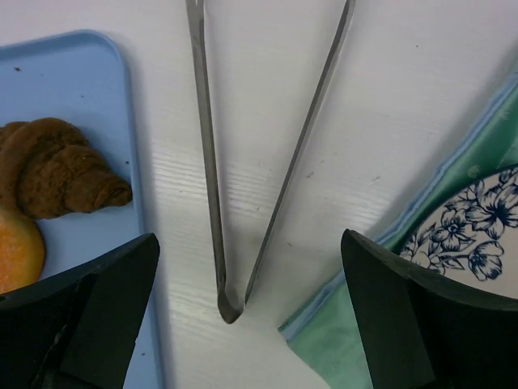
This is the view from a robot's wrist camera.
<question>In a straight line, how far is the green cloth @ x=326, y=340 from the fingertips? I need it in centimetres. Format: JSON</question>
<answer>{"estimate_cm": 10.4}</answer>
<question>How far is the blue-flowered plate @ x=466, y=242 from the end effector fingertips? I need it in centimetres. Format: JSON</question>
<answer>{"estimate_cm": 14.4}</answer>
